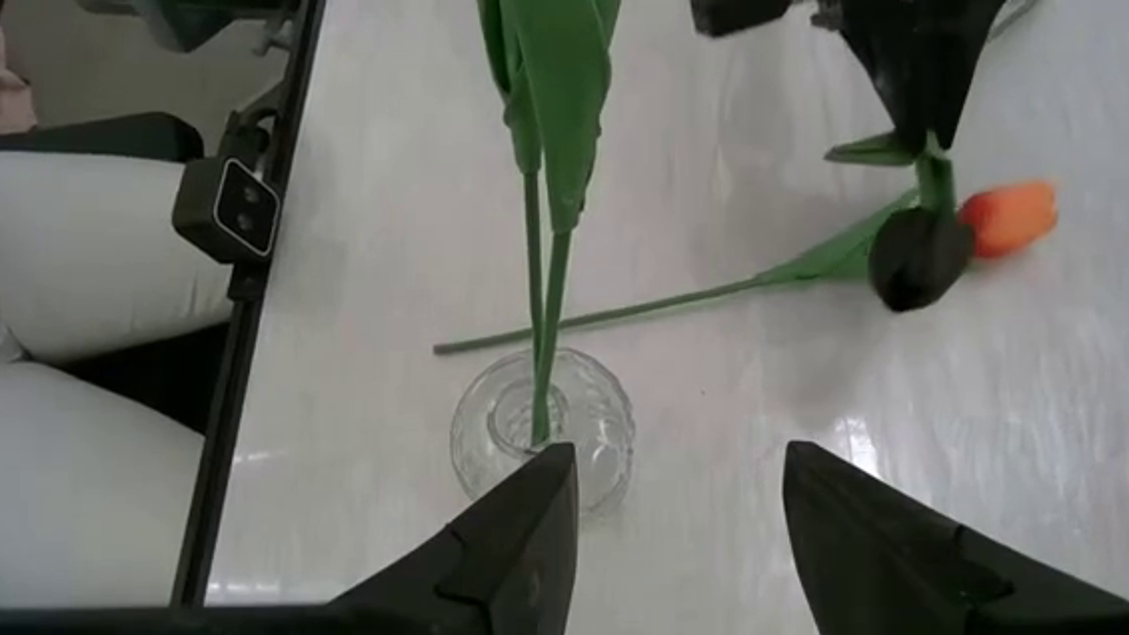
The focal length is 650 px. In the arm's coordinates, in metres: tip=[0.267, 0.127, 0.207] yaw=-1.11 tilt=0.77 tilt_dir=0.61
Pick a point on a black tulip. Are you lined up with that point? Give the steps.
Black tulip: at (920, 252)
Going straight down, the gripper lands at: (704, 577)
Offset right in the image ≈ 0.092 m
Offset up in the image ≈ 0.118 m
Image right, in the arm's axes = (cos(yaw), sin(yaw)) = (cos(-1.11), sin(-1.11)) = (0.445, -0.896)
Image up, in the arm's axes = (-sin(yaw), cos(yaw)) = (0.896, 0.445)
Move = offset right × image right + offset up × image up = 0.092 × (0.445, -0.896) + 0.118 × (0.896, 0.445) = (0.147, -0.030) m
Target = tip + move = (0.267, 0.127) + (0.147, -0.030) = (0.414, 0.097) m
Distance to move = √(0.147² + (-0.030)²) = 0.150 m
Lined up (within 0.02 m)? 0.150 ≥ 0.02, so no
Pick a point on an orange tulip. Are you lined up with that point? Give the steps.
Orange tulip: at (1008, 212)
Going straight down, the gripper lands at: (704, 577)
Offset right in the image ≈ 0.155 m
Offset up in the image ≈ 0.165 m
Image right, in the arm's axes = (cos(yaw), sin(yaw)) = (cos(-1.11), sin(-1.11)) = (0.445, -0.896)
Image up, in the arm's axes = (-sin(yaw), cos(yaw)) = (0.896, 0.445)
Move = offset right × image right + offset up × image up = 0.155 × (0.445, -0.896) + 0.165 × (0.896, 0.445) = (0.217, -0.065) m
Target = tip + move = (0.267, 0.127) + (0.217, -0.065) = (0.484, 0.062) m
Distance to move = √(0.217² + (-0.065)²) = 0.227 m
Lined up (within 0.02 m)? 0.227 ≥ 0.02, so no
